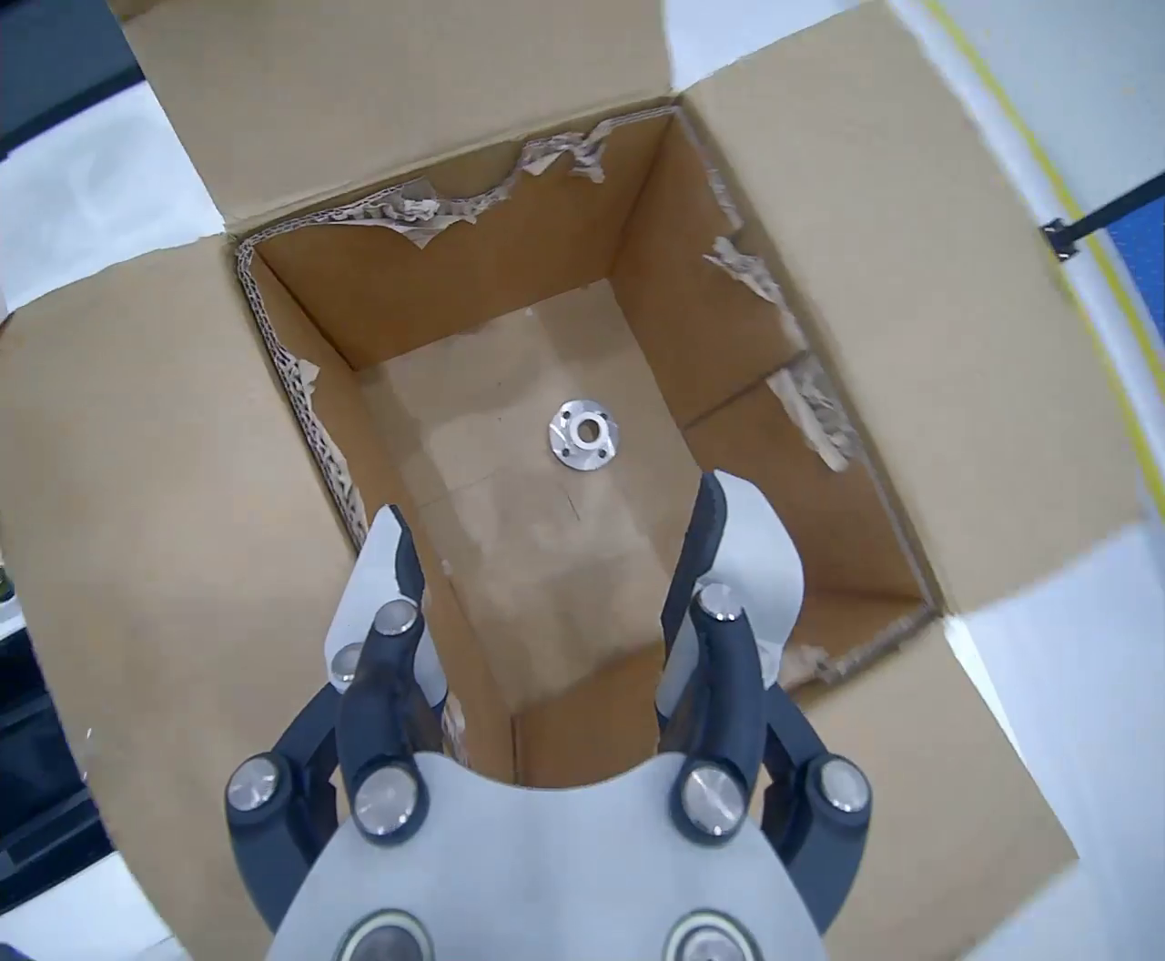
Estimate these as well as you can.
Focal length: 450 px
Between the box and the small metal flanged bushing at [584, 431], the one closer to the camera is the box.
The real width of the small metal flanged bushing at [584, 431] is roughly 2.2 inches.
